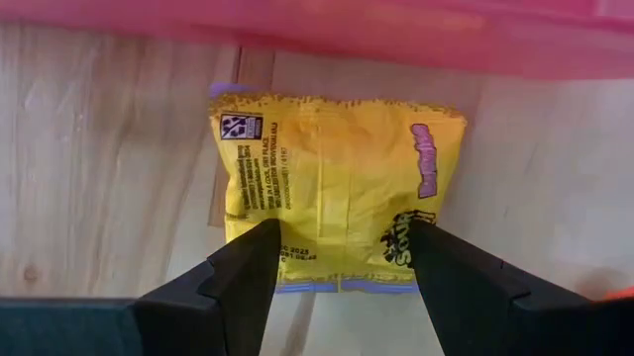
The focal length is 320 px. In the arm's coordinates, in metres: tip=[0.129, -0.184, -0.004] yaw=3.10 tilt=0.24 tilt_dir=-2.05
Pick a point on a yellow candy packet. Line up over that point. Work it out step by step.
Yellow candy packet: at (337, 193)
Spot straight below the gripper: (348, 236)
Error right in the picture ≈ -0.006 m
Error up in the picture ≈ 0.017 m
Picture right, in the arm's axes = (cos(yaw), sin(yaw)) = (cos(3.10), sin(3.10)) = (-0.999, 0.042)
Picture up, in the arm's axes = (-sin(yaw), cos(yaw)) = (-0.042, -0.999)
Move = error right · picture right + error up · picture up = -0.006 · (-0.999, 0.042) + 0.017 · (-0.042, -0.999) = (0.005, -0.017) m
Target = tip + move = (0.129, -0.184) + (0.005, -0.017) = (0.134, -0.201) m
Distance to move = √(0.005² + (-0.017)²) = 0.018 m
Already lined up (within 0.02 m)? 0.018 < 0.02, so yes
